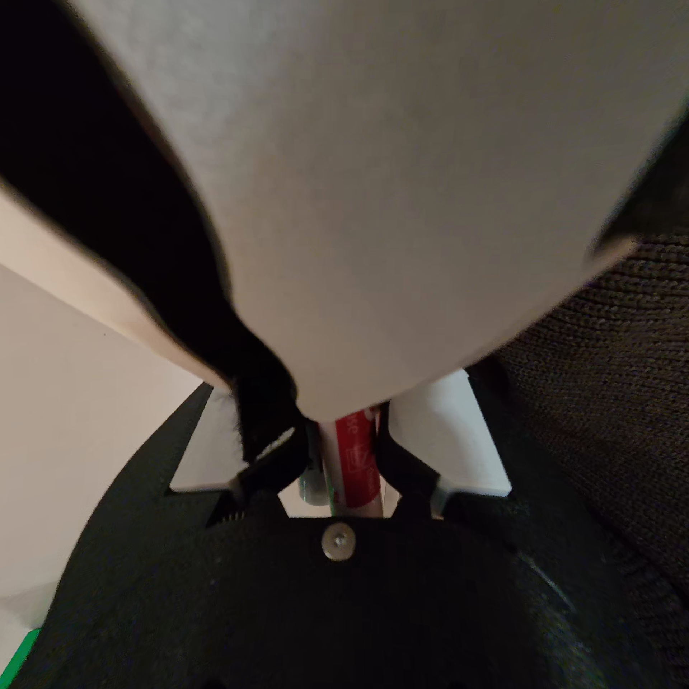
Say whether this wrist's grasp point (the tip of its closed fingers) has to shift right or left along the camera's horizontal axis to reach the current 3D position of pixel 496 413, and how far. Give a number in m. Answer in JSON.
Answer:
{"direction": "right", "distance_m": 0.044}

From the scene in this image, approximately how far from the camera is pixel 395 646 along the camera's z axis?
3.9cm

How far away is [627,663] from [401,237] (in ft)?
0.22

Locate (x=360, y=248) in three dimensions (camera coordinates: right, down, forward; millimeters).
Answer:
(2, -10, 31)

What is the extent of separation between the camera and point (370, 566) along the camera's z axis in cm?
4.7

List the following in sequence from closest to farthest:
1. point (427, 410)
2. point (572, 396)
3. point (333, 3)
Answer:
point (333, 3) → point (427, 410) → point (572, 396)

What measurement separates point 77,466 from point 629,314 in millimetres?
316

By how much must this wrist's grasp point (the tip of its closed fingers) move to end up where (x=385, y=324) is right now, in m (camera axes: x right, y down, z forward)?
(0.007, 0.006, -0.105)

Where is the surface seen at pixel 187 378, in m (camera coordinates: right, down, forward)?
(-0.089, 0.019, 0.163)

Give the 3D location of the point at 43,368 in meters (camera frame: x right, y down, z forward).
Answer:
(-0.152, 0.012, 0.146)

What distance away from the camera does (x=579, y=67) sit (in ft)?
0.06

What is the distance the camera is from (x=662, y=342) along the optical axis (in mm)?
130

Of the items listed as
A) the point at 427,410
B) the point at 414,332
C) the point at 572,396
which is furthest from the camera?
the point at 572,396

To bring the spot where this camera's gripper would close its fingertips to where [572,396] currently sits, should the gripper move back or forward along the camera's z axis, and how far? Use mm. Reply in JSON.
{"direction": "forward", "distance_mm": 21}

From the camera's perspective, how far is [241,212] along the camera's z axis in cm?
3.2

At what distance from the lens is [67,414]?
0.16m

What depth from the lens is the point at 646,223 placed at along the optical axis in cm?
2.7

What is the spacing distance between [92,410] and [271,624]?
0.18m

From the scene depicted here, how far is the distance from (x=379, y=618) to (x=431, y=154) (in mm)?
58

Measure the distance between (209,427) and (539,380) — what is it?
17.9cm

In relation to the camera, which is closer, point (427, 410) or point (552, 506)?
point (552, 506)

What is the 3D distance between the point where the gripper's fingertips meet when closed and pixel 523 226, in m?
0.12

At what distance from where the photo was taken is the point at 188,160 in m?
0.03

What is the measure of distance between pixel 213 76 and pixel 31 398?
209 mm

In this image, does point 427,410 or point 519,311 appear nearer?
point 519,311

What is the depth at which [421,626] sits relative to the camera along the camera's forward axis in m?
0.04
